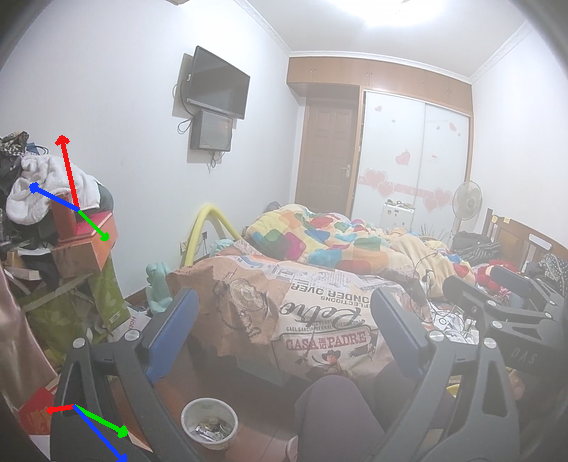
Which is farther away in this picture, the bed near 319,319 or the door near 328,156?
the door
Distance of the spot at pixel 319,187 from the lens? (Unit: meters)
~3.36 m
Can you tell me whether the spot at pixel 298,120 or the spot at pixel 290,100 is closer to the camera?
the spot at pixel 290,100
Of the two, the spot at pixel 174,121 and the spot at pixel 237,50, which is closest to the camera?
the spot at pixel 174,121
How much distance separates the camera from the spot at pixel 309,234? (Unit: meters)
~1.25 m
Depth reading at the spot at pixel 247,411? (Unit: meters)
~0.65 m
